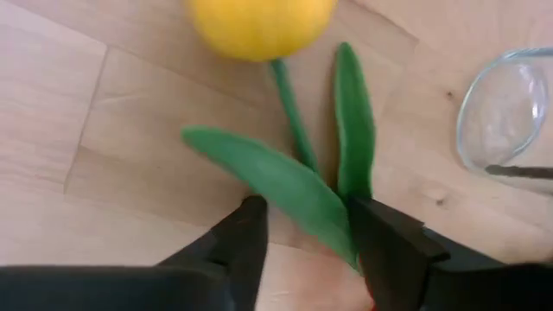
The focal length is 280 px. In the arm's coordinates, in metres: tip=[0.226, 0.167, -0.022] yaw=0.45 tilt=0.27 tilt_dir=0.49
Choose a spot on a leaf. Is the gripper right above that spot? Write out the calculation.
Leaf: at (287, 182)
Where the gripper would land: (304, 207)
Gap right in the image ≈ -0.011 m
Gap up in the image ≈ 0.019 m
Image right, in the arm's axes = (cos(yaw), sin(yaw)) = (cos(0.45), sin(0.45)) = (0.900, 0.435)
Image up, in the arm's axes = (-sin(yaw), cos(yaw)) = (-0.435, 0.900)
Move = gap right × image right + gap up × image up = -0.011 × (0.900, 0.435) + 0.019 × (-0.435, 0.900) = (-0.018, 0.012) m
Goal = tip + move = (0.226, 0.167) + (-0.018, 0.012) = (0.208, 0.179) m
Length of the move = √((-0.018)² + 0.012²) = 0.022 m
Lined up (within 0.02 m)? 0.022 ≥ 0.02, so no
